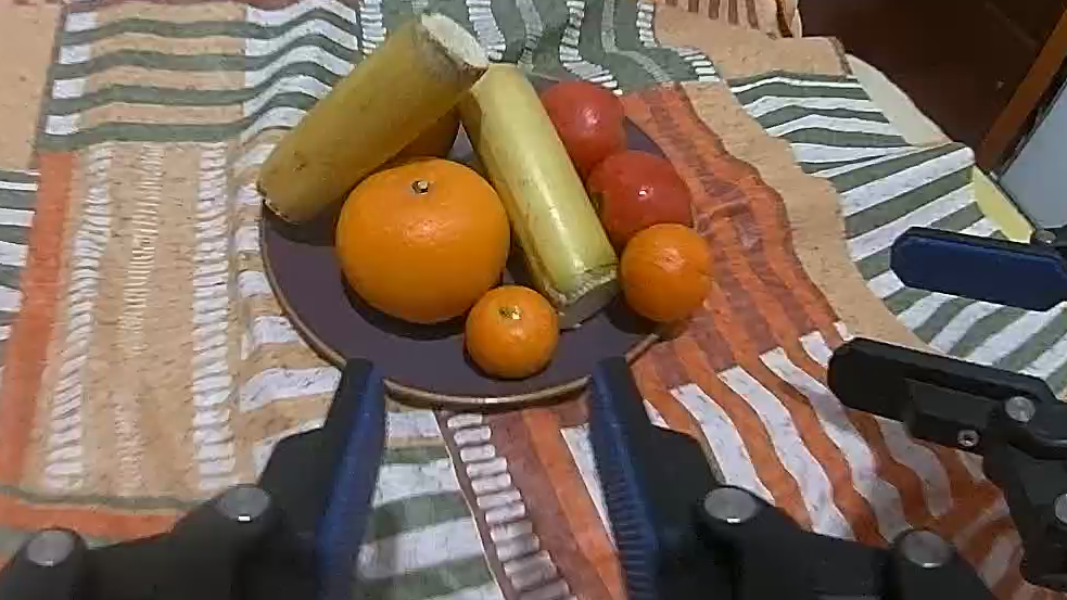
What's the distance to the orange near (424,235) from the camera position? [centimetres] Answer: It's roughly 24.1 cm from the lens.
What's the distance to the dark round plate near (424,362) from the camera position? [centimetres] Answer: It's roughly 25.0 cm from the lens.
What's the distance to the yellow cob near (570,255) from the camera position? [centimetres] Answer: It's roughly 25.4 cm from the lens.
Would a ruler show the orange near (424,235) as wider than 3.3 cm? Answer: yes
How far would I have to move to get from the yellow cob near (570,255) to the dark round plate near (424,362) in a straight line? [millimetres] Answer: Roughly 69 mm.
